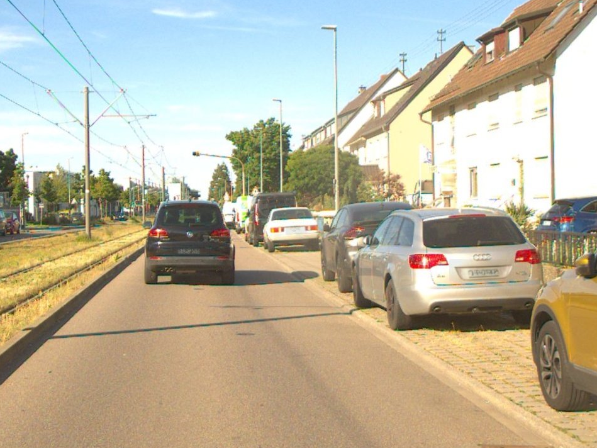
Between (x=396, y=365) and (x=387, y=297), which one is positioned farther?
(x=387, y=297)

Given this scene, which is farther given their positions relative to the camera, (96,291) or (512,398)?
(96,291)

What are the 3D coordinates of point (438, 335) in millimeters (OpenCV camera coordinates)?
(1641, 1251, 12293)

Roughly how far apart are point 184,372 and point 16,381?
1602mm

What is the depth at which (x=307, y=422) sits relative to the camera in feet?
24.5

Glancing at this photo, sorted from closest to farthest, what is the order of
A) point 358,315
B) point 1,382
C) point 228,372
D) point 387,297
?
point 1,382 → point 228,372 → point 387,297 → point 358,315

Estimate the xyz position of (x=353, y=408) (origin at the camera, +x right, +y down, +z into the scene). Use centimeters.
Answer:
(42, 137, 803)

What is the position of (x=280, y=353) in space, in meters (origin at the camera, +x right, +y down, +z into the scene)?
(-0.19, 1.33, 11.01)

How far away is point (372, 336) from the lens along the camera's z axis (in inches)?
491

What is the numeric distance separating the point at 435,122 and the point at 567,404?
44.7 metres

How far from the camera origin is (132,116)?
4888 cm

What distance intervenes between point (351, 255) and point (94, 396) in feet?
34.0

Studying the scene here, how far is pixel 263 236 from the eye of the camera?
41069mm

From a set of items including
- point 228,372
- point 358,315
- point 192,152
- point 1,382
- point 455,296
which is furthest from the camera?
point 192,152

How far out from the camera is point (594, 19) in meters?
34.6

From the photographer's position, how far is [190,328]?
1303cm

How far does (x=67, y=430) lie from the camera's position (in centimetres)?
696

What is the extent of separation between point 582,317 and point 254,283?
13304 mm

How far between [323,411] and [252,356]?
114 inches

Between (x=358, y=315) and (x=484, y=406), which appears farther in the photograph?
(x=358, y=315)

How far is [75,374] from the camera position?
9223 mm

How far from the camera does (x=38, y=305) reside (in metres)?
15.3

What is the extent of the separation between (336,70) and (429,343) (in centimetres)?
3239
